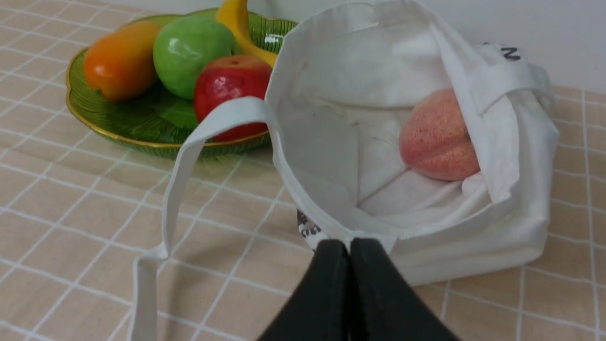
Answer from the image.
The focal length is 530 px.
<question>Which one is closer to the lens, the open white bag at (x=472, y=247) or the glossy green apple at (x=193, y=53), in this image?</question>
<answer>I'd say the open white bag.</answer>
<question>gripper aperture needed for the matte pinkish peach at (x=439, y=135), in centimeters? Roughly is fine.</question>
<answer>Approximately 6 centimeters.</answer>
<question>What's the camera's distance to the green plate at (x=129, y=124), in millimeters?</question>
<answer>The green plate at (x=129, y=124) sits about 493 millimeters away.</answer>
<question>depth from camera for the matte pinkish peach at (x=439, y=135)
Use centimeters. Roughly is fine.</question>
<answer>I'd estimate 40 centimeters.</answer>
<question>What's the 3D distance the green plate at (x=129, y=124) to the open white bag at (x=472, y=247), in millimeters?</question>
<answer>333 millimeters</answer>
